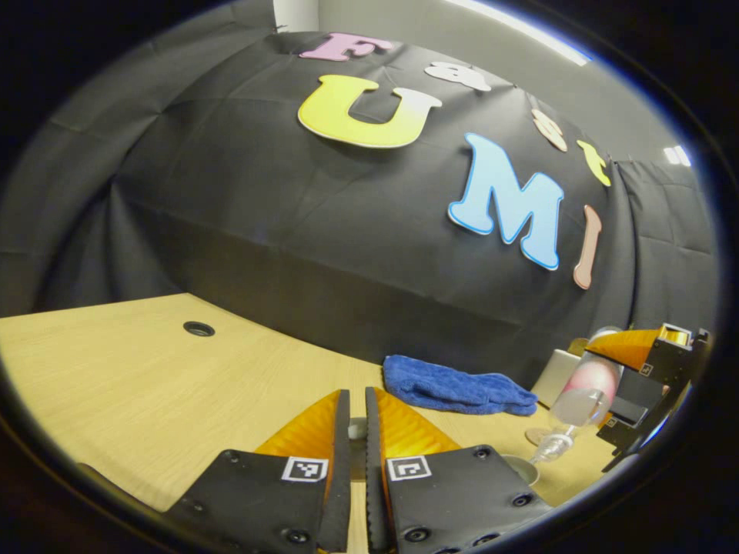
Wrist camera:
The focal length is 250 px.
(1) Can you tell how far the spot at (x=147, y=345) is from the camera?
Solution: 20.2 cm.
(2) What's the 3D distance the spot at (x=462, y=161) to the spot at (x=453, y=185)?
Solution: 9.3 cm.
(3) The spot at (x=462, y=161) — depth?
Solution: 51.9 cm.
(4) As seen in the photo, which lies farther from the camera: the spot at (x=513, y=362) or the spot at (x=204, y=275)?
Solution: The spot at (x=513, y=362).
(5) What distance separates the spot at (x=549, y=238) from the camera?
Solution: 54.2 cm.
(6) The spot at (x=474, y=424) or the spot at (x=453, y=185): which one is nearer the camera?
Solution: The spot at (x=474, y=424).
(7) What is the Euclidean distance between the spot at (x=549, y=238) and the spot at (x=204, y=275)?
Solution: 87.9 cm.
